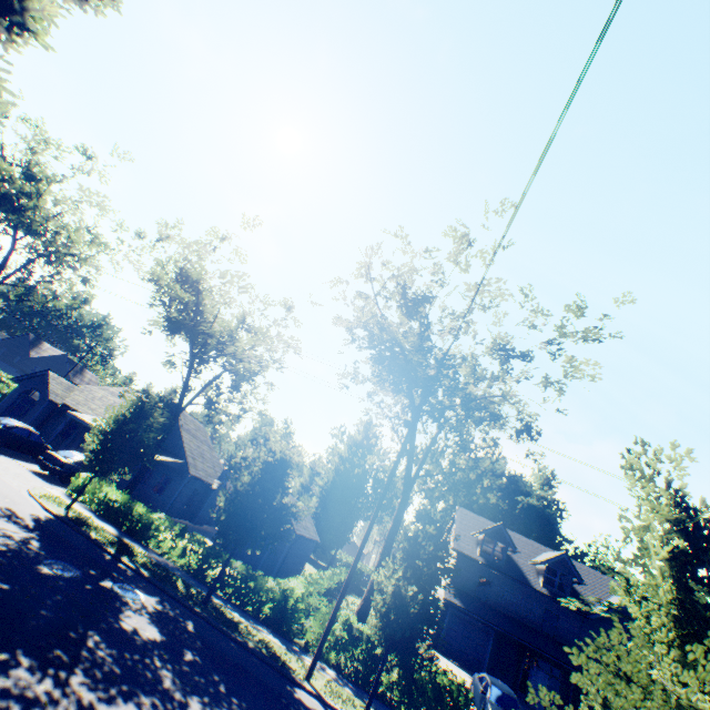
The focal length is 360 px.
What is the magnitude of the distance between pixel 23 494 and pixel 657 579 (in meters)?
21.6

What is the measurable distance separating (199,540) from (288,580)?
5159mm

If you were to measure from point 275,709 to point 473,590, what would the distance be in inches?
918

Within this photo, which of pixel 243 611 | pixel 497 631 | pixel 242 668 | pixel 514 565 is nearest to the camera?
pixel 242 668

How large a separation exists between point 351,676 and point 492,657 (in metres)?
17.9

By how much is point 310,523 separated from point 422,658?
912 inches

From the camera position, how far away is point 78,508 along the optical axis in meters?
17.3

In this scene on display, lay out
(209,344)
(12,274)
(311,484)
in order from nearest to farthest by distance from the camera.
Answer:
(209,344)
(12,274)
(311,484)

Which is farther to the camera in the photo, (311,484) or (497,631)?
(311,484)

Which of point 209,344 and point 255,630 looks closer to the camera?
point 255,630

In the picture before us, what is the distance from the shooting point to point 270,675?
11.4 m

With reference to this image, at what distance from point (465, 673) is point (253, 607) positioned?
16909mm

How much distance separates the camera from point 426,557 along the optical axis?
46.9 ft

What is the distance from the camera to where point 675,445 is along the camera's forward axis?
502cm

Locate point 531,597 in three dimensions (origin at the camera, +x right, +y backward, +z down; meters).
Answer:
(13.68, -27.44, 18.73)

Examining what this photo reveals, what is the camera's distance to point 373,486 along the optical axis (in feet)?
190

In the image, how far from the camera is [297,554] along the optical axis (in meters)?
29.7

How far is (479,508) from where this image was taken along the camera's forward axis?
66.2 metres

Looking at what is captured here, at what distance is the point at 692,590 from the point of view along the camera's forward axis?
4363 mm

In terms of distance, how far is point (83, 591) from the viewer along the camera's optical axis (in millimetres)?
10289

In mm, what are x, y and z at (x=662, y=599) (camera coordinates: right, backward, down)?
(3774, -4352, 2998)

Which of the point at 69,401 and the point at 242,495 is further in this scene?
the point at 69,401

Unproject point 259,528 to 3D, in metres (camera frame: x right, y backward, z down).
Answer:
(-3.94, -14.57, 7.13)
